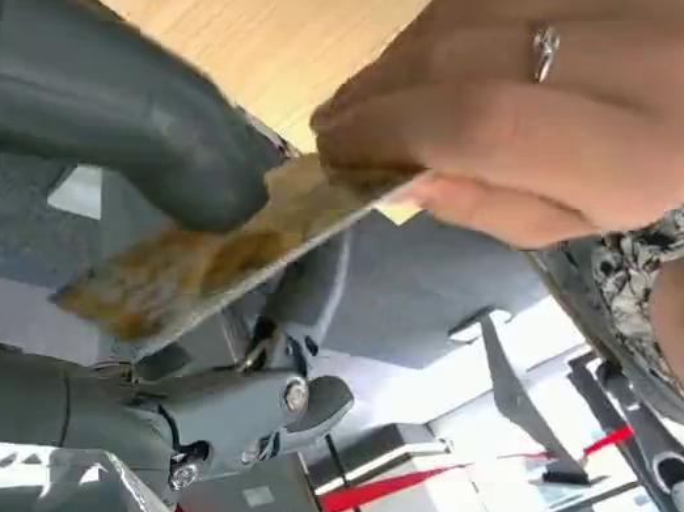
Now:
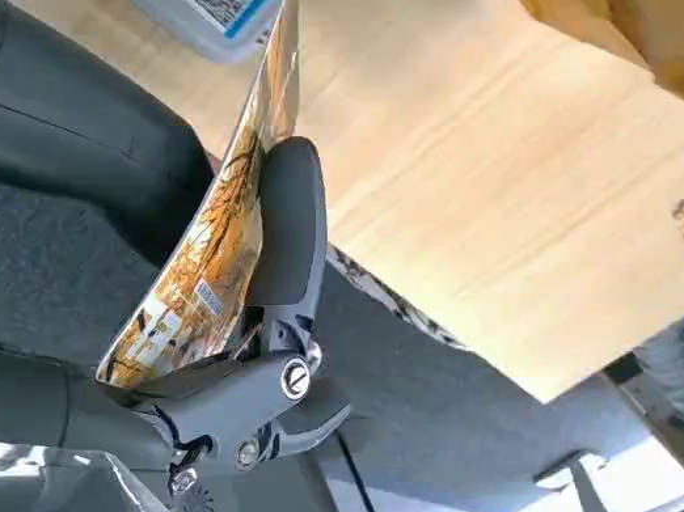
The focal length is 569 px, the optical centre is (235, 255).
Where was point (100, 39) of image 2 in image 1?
out of view
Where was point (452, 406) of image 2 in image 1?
[375, 267]
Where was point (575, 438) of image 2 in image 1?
[487, 295]
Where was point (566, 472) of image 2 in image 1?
[477, 326]
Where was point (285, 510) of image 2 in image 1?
[203, 346]
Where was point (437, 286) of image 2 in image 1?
[277, 101]
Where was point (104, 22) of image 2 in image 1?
out of view
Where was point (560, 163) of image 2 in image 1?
out of view
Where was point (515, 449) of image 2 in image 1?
[432, 307]
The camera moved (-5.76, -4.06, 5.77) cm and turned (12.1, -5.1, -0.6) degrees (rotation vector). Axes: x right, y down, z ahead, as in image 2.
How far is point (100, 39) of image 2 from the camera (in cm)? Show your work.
Same point in image 1: out of view, so can't triangulate
Depth by eye ≈ 19.3 cm
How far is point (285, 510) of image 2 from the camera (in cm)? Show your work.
Same point in image 1: (203, 346)
Lens distortion: small
Corrected for the turn = (203, 346) rotated by (-12.1, 5.1, 0.6) degrees = (252, 475)
Parallax in y = 475 - 510 = -35 px
Pixels from centre = 475 - 255 = 220 px
Depth = (focal length · move down - pixels from centre · move ahead) / parallax = (569 · (-4.06) - 220 · 5.77) / (-35) = (-2310.14 - 1269.4) / (-35) = -3579.54 / (-35) = 102.3 cm
